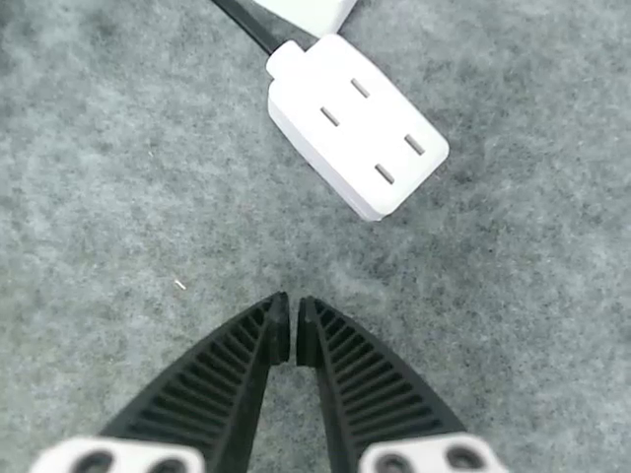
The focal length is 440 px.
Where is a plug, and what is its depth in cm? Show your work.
Pixel: (356, 128)
Edge pixels: (279, 47), (414, 190)
Apparent size = √((414 - 279)² + (190 - 47)²) = 197 px
Actual size ≈ 5.8 cm
Distance from the camera = focal length · actual size / apparent size = 440 · 5.8 / 197 = 13.0 cm
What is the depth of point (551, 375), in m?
0.146
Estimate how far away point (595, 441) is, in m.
0.145
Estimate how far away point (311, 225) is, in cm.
14.2
